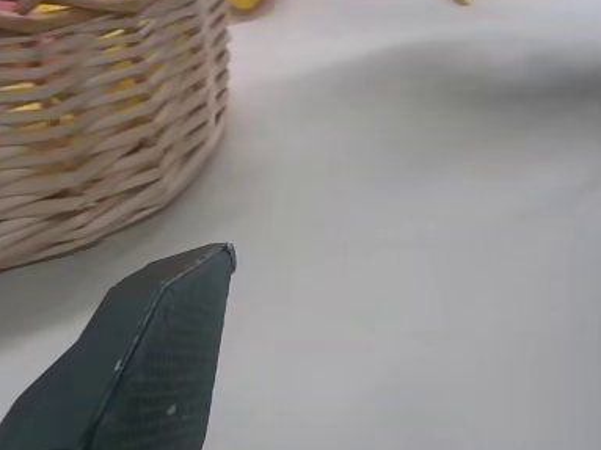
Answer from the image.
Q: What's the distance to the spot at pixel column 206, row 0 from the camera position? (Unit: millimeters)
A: 231 mm.
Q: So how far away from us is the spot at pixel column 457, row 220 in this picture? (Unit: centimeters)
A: About 25.6 cm.
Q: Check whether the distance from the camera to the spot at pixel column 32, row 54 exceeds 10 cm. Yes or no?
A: Yes.
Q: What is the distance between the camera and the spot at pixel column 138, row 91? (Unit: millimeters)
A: The spot at pixel column 138, row 91 sits about 211 mm away.
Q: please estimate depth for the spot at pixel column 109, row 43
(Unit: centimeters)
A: 19.6 cm or so.
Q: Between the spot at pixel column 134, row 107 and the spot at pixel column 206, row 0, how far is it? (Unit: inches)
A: About 2.0 in.
